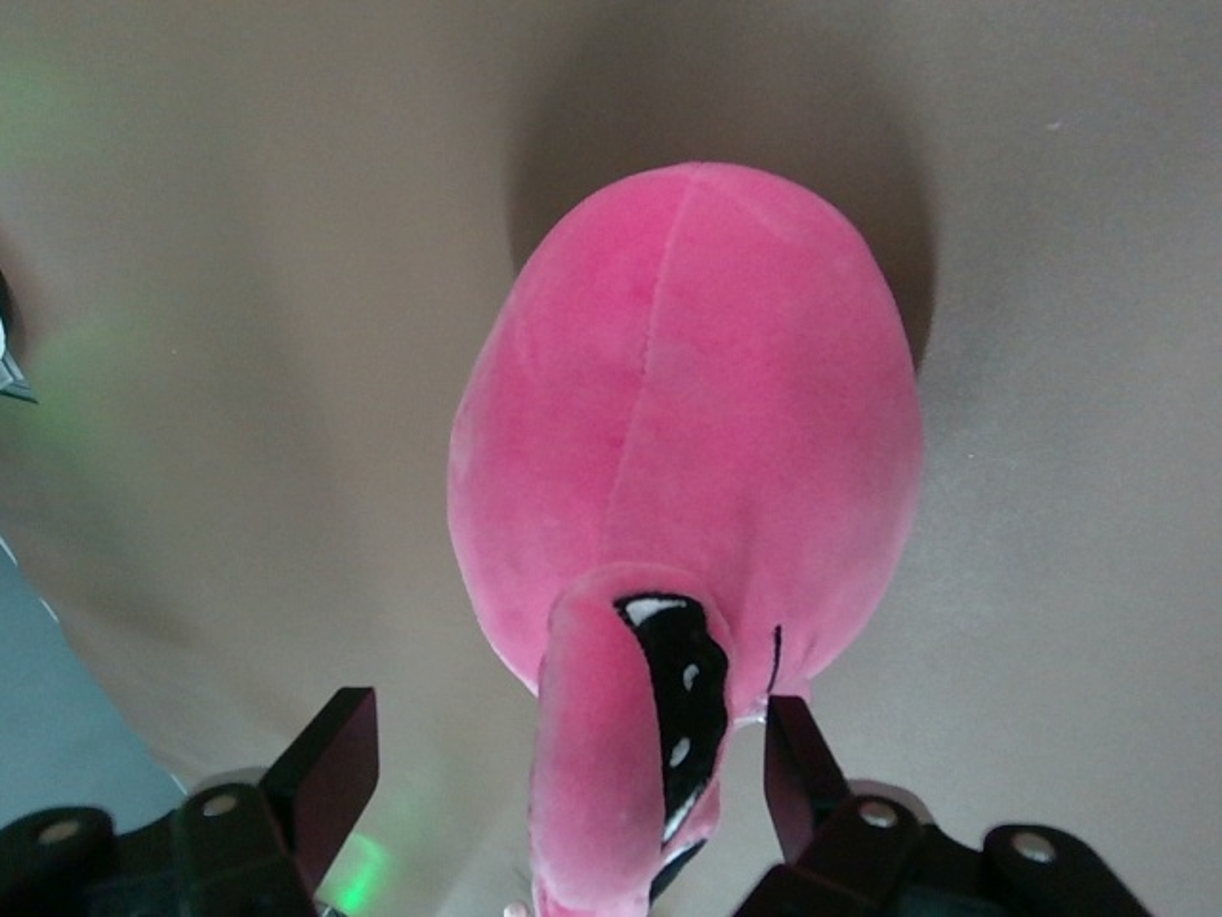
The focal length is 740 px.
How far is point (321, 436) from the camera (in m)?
0.403
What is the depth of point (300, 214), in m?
0.316
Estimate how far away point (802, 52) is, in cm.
20.6
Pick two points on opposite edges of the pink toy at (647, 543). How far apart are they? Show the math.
Real span ≈ 13.0 cm
Edge pixels: (466, 584), (917, 482)
Apparent span = √((917 - 466)² + (584 - 482)²) = 462 px
